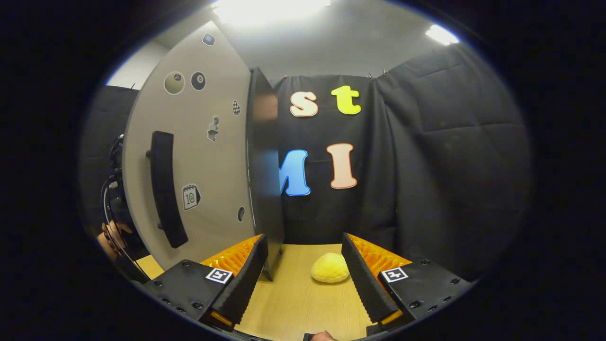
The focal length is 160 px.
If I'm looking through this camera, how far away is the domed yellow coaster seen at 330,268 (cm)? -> 42.5 cm
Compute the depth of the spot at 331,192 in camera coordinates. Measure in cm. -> 88.3 cm
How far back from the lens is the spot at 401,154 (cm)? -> 71.7 cm
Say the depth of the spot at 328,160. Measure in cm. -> 88.6 cm
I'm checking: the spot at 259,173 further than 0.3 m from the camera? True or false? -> true
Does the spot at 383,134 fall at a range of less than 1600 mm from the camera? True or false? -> true
